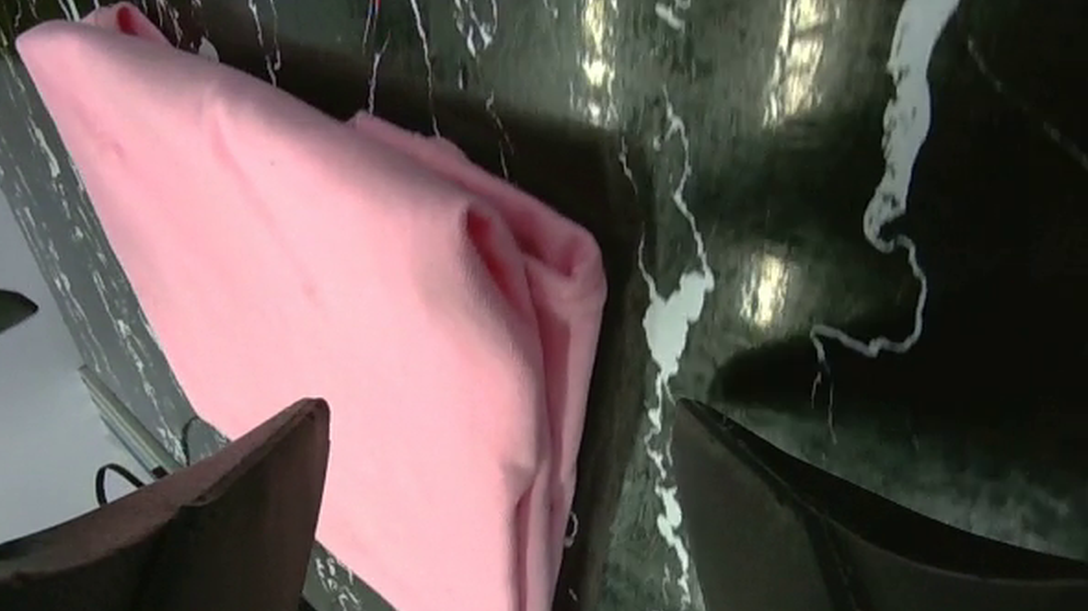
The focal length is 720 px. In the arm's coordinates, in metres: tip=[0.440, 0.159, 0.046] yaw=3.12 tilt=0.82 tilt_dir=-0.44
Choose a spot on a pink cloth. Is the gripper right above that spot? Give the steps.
Pink cloth: pixel (308, 253)
Going straight down, the gripper lands at: (564, 370)
Error right in the picture ~ -0.083 m
Error up in the picture ~ 0.005 m
Picture right, in the arm's axes = (cos(yaw), sin(yaw)) = (cos(3.12), sin(3.12)) = (-1.000, 0.022)
Picture up, in the arm's axes = (-sin(yaw), cos(yaw)) = (-0.022, -1.000)
Move = error right * picture right + error up * picture up = -0.083 * (-1.000, 0.022) + 0.005 * (-0.022, -1.000) = (0.083, -0.007) m
Target = tip + move = (0.440, 0.159) + (0.083, -0.007) = (0.523, 0.152) m
Length of the move = sqrt(0.083**2 + (-0.007)**2) = 0.083 m
Lined up (within 0.02 m)? 0.083 >= 0.02, so no
